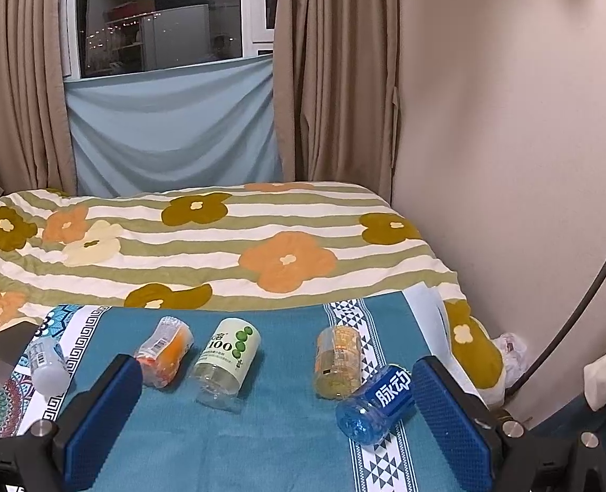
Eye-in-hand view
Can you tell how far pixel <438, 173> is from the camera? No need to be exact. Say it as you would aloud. One hundred thirteen centimetres
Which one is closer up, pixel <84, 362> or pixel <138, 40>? Pixel <84, 362>
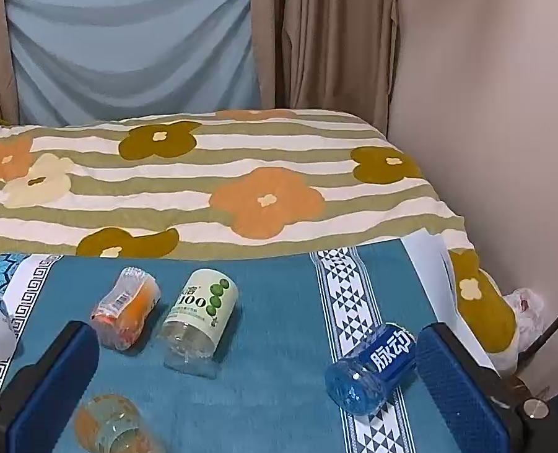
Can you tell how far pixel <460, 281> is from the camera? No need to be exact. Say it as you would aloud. Sixty-four centimetres
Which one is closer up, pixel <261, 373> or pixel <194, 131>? Pixel <261, 373>
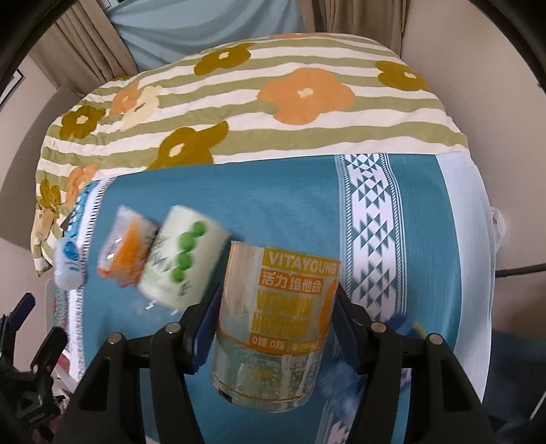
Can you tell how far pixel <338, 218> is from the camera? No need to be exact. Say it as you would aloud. Twenty-one centimetres
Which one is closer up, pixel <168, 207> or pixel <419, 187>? Pixel <419, 187>
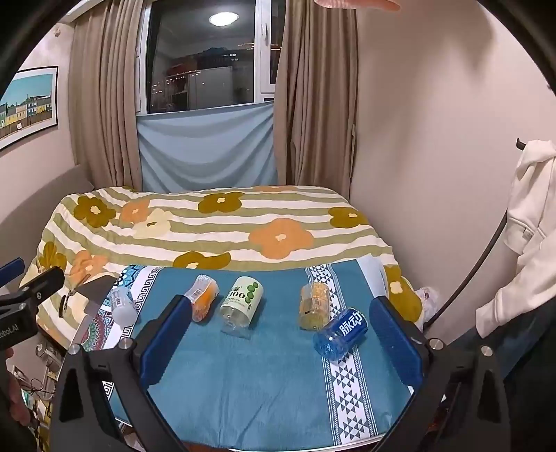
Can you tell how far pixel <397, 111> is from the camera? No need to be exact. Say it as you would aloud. Eighty-two centimetres
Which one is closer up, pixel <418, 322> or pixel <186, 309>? Pixel <186, 309>
